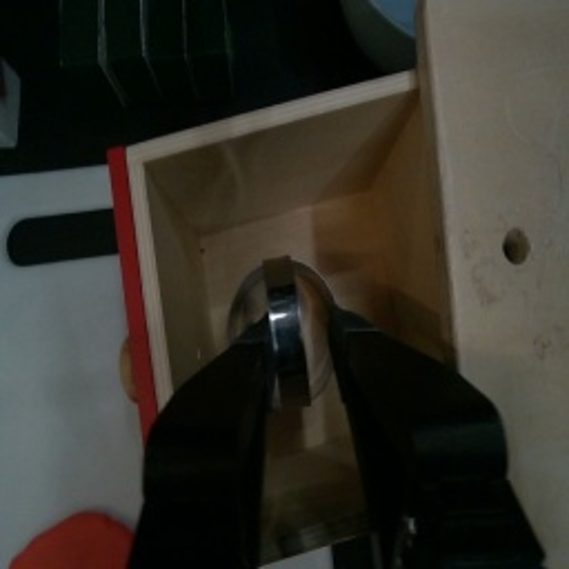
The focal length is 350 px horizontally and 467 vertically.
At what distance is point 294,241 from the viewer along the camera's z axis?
0.215 meters

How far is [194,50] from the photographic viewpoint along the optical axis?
193mm

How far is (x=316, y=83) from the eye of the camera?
0.229 metres

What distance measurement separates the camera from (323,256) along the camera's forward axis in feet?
0.703

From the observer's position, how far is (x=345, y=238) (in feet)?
0.704

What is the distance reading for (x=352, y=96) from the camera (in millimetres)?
129

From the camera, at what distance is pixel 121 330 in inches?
8.51
